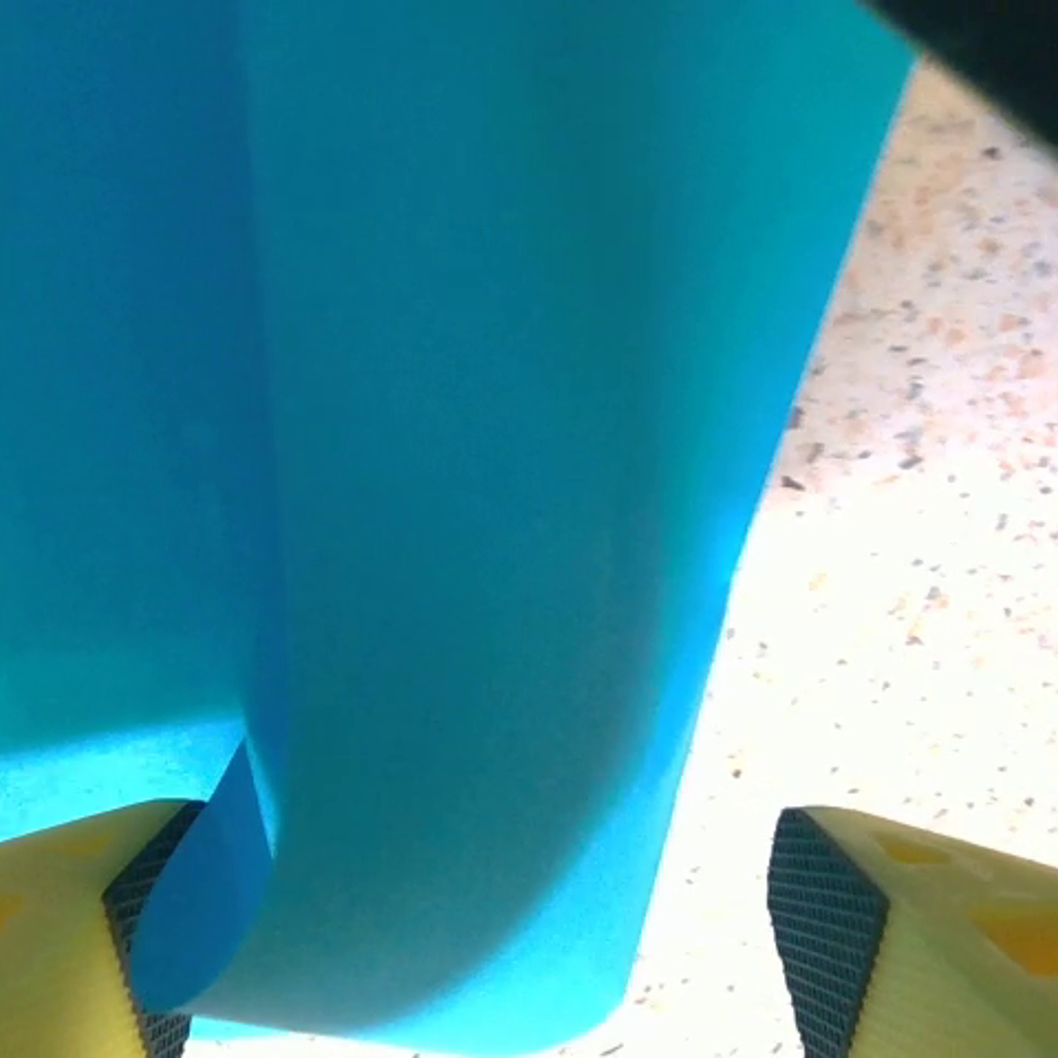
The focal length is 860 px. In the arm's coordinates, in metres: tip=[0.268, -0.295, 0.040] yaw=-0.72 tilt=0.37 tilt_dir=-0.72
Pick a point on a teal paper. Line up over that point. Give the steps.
Teal paper: pixel (406, 309)
Going straight down, the gripper lands at: (423, 698)
Offset right in the image ≈ 0.000 m
Offset up in the image ≈ 0.052 m
Image right, in the arm's axes = (cos(yaw), sin(yaw)) = (cos(-0.72), sin(-0.72)) = (0.752, -0.659)
Image up, in the arm's axes = (-sin(yaw), cos(yaw)) = (0.659, 0.752)
Move = offset right × image right + offset up × image up = 0.000 × (0.752, -0.659) + 0.052 × (0.659, 0.752) = (0.034, 0.039) m
Target = tip + move = (0.268, -0.295) + (0.034, 0.039) = (0.302, -0.256) m
Distance to move = √(0.034² + 0.039²) = 0.052 m
Lined up before moving (within 0.02 m)? 0.052 ≥ 0.02, so no
